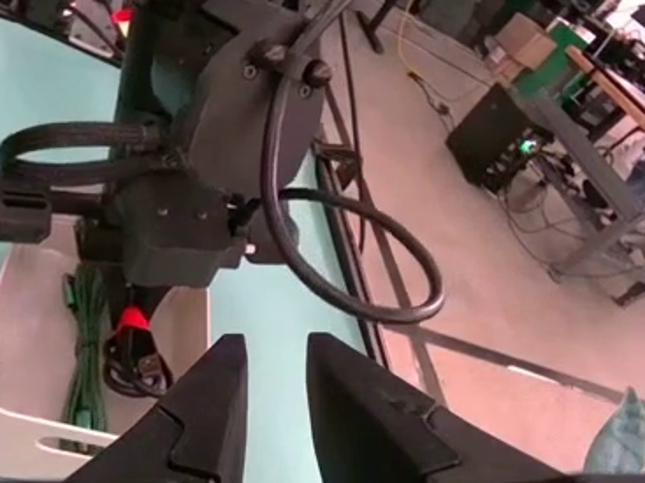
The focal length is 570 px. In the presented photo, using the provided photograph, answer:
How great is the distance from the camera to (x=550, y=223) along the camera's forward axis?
12.226 feet

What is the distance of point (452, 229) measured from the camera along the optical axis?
3024 mm

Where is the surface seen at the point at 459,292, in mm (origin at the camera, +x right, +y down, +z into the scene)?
(590, 227, 2630)

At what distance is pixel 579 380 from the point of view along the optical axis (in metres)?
2.68

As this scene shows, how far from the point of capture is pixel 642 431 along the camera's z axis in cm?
26.2

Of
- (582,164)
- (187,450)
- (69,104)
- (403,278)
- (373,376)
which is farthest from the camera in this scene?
(582,164)

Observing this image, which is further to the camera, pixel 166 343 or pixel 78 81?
pixel 78 81

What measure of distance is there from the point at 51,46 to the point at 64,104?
0.10 meters

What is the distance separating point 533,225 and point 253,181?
3.62 meters

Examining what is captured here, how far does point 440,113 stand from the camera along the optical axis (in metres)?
4.15

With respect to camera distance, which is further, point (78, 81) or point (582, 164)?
point (582, 164)

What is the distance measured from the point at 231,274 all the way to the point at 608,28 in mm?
4007

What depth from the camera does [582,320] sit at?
3.13m

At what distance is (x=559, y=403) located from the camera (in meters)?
2.49

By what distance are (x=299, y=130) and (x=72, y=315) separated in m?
0.25

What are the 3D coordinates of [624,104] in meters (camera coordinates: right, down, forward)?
(1.526, -0.697, 3.219)

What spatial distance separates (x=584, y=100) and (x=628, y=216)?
40.21 inches

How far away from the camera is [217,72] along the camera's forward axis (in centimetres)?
21.0

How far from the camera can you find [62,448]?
10.83 inches

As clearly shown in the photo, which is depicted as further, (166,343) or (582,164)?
(582,164)

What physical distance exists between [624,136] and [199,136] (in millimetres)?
3802

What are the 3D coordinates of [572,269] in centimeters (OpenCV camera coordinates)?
(133.6, 15.9, 334.0)

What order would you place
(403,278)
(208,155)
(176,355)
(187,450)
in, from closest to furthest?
(187,450)
(208,155)
(176,355)
(403,278)
